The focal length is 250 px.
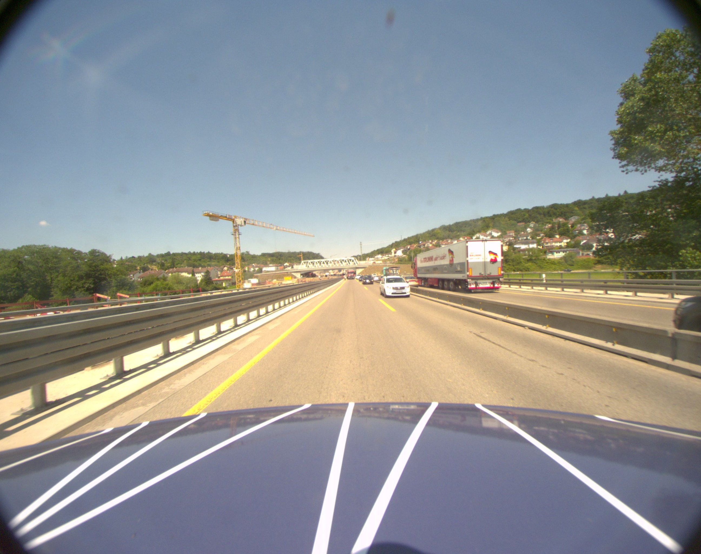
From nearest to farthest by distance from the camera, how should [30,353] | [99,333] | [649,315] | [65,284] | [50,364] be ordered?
[30,353]
[50,364]
[99,333]
[649,315]
[65,284]

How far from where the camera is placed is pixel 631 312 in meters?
9.11

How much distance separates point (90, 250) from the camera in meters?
69.0

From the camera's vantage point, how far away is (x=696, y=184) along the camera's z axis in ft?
57.0

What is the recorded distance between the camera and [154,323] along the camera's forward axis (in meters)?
4.41

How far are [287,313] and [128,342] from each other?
7637mm

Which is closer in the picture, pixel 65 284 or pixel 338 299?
pixel 338 299

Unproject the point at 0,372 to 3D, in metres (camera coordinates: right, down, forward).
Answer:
(-3.54, 0.94, 2.48)

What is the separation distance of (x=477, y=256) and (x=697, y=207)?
1399 centimetres

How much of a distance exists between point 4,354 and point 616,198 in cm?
3252

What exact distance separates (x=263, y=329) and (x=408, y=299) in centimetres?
1045

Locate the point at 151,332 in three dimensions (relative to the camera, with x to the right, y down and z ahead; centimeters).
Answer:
(-353, 93, 435)

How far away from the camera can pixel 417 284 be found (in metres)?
24.8

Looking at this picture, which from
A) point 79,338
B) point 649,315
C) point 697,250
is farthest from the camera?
point 697,250

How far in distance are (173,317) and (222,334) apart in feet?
8.71

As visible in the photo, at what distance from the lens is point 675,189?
19.4 metres

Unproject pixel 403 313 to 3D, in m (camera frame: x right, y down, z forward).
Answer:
(2.22, 1.45, 10.60)

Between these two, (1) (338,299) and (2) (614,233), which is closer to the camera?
(1) (338,299)

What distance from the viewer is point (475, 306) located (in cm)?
919

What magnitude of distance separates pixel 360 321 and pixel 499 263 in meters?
13.1

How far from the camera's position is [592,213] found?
71.4ft

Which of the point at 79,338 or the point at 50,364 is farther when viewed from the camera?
the point at 79,338

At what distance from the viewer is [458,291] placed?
19881 mm
